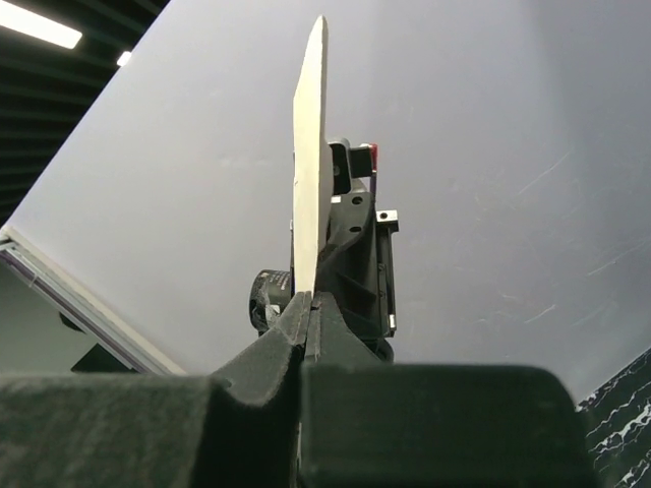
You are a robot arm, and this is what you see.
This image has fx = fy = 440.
- What distance is the spot at (531, 25) from the camera at?
- about 65.3 cm
- 39 cm: is the spot at (95, 359) farther than that from the camera? True or false?
- true
- Tell me how far it is between the spot at (531, 25) and the spot at (106, 51).
- about 307.8 cm
- How much distance separates the camera from the spot at (631, 204)?
- about 69.8 cm
- The spot at (106, 51) is how far from the camera?
- about 297.5 cm
- Find which of the spot at (21, 94) and the spot at (455, 122) lies farther from the camera.
- the spot at (21, 94)
- Compute the norm of the vector from the spot at (21, 94) to the spot at (126, 204).
- about 252.6 cm
- Range to the spot at (126, 204)?
- about 78.6 cm
